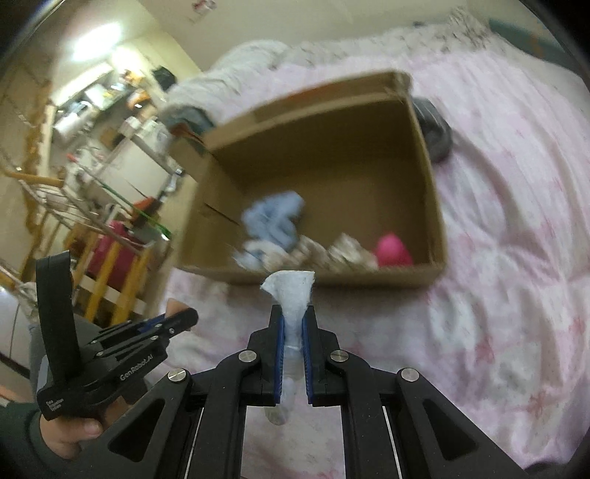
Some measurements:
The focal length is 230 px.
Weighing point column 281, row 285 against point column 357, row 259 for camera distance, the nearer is point column 281, row 285.
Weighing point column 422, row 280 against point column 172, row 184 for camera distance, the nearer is point column 422, row 280.
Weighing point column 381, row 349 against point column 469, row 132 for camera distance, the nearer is point column 381, row 349.
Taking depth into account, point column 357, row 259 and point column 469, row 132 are 11.6 inches apart.
